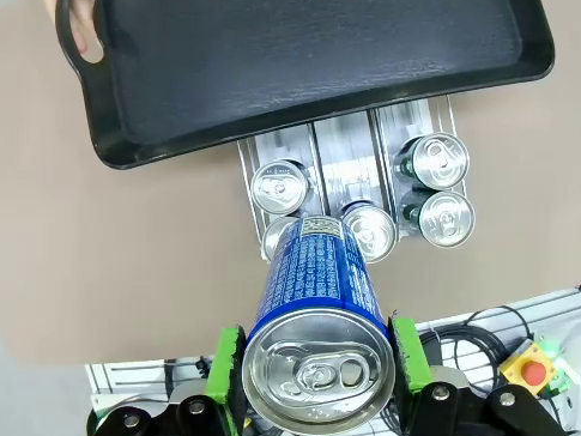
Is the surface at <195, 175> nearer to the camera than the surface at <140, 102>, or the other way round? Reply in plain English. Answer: Comparing the surface at <140, 102> and the surface at <195, 175>, the smaller distance from the camera belongs to the surface at <140, 102>.
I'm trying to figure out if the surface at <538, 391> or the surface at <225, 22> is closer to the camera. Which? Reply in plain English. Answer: Looking at the surface at <538, 391> and the surface at <225, 22>, what sits nearer the lens is the surface at <225, 22>.
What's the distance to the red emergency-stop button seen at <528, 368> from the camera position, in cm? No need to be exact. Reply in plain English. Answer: In this image, the depth of the red emergency-stop button seen at <528, 368> is roughly 57cm.
